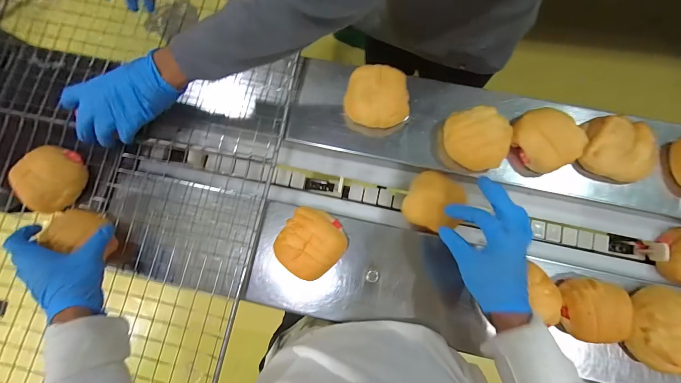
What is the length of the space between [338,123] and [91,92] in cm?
36.2

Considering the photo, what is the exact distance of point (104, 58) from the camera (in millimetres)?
513

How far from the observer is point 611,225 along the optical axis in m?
0.52

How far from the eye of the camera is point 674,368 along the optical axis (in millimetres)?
395

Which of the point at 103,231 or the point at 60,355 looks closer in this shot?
the point at 60,355

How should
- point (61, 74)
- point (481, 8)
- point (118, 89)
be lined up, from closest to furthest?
point (118, 89) < point (481, 8) < point (61, 74)

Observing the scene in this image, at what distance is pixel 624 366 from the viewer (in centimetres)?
42.9

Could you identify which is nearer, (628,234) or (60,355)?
(60,355)

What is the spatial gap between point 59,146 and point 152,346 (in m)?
0.34

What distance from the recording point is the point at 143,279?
0.47 m

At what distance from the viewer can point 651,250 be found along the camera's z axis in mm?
488

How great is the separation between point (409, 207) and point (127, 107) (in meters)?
0.43

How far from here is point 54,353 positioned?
13.32 inches

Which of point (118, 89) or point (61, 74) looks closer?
point (118, 89)

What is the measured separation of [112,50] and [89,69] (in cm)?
4.9

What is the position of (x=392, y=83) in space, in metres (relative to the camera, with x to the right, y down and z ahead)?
(0.078, -0.163, 0.460)

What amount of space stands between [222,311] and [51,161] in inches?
13.63

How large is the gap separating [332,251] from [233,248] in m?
0.16

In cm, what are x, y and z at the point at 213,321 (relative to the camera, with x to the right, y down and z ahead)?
(-18.1, 18.6, 43.4)

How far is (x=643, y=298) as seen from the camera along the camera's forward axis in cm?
41.3

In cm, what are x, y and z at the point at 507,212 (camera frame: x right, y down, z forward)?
(20.4, 2.6, 37.2)

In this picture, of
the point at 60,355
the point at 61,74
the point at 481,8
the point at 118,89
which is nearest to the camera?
the point at 60,355

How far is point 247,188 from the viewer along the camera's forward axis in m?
0.47
